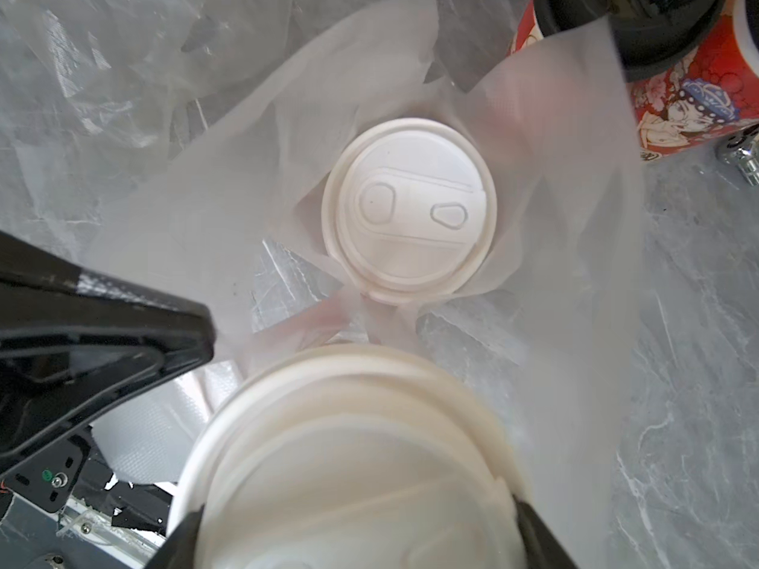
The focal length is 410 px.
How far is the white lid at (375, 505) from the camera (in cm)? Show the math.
True span ≈ 7.5 cm
Opposite edges: (172, 505), (513, 505)
Span in the image = 513 − 172 = 341 px
Depth = focal length × true span / span in the image = 410 × 7.5 / 341 = 9.0 cm
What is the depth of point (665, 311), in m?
0.361
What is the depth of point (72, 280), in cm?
10.6
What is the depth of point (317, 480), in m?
0.083
